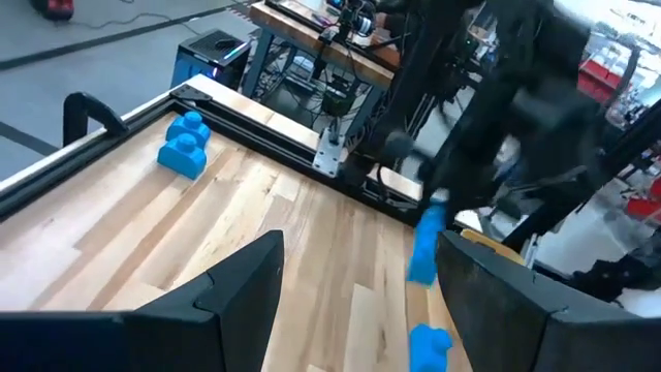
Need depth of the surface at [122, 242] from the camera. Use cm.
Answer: About 39.3cm from the camera.
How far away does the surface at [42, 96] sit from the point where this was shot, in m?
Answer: The depth is 1.711m.
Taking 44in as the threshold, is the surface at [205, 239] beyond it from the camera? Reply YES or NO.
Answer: NO
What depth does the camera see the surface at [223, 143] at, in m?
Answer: Around 0.620m.
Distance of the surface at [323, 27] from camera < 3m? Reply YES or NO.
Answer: YES
